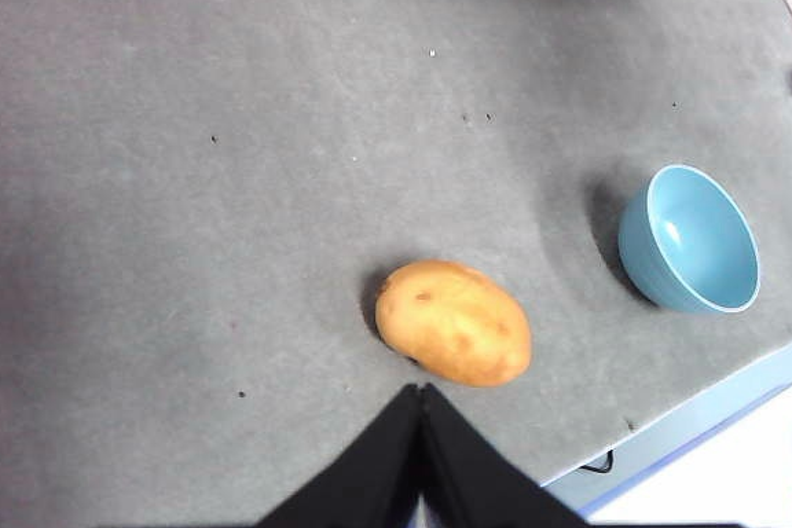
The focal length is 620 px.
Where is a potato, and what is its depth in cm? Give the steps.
Location: (443, 312)
Opposite edges: (386, 278), (527, 367)
Apparent size = √((527 − 386)² + (367 − 278)²) = 167 px
Physical size ≈ 9.7 cm
Depth = focal length × physical size / apparent size = 620 × 9.7 / 167 = 36.0 cm
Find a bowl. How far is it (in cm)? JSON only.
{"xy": [688, 246], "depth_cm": 52.2}
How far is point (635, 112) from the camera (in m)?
0.58
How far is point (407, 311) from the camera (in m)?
0.34
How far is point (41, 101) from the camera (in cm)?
31.5
